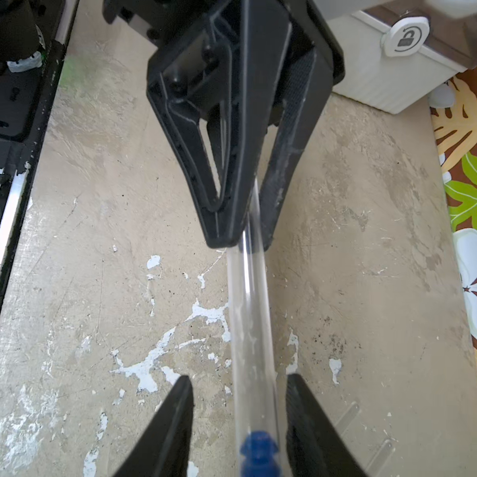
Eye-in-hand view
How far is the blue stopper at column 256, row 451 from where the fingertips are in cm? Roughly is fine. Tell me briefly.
Estimated at 2cm.
